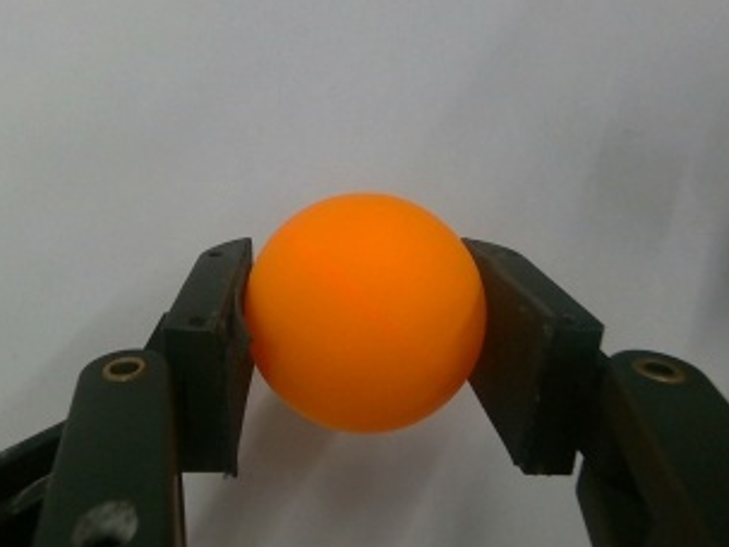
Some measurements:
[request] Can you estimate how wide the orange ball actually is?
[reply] roughly 4.0 cm
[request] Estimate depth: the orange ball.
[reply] roughly 8.0 cm
